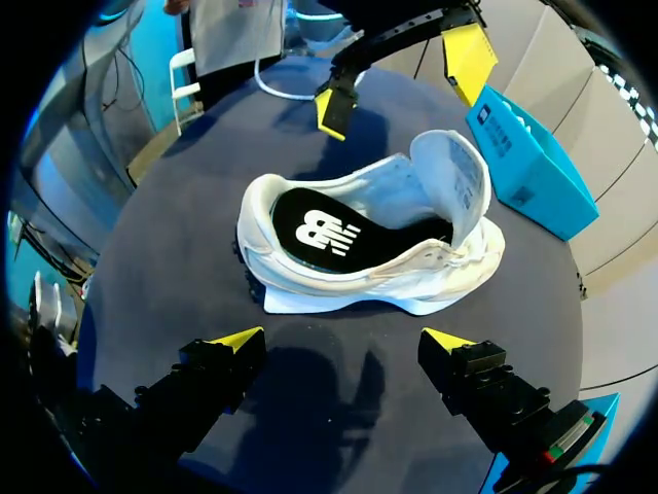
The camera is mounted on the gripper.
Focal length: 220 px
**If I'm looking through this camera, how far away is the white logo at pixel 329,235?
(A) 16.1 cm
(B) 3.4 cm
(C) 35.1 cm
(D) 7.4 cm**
(A)

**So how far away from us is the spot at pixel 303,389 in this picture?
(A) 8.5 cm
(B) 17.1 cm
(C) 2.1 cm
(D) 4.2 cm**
(B)

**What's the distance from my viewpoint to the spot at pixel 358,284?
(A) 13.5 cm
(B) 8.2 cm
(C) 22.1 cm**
(A)

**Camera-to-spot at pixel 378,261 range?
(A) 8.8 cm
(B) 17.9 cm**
(B)

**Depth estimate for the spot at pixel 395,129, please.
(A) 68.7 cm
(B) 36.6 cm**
(B)

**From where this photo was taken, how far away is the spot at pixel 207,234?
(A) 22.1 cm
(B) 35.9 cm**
(A)

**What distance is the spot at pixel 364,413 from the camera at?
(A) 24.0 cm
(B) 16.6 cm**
(B)

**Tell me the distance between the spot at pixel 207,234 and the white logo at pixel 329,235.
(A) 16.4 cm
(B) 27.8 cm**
(A)

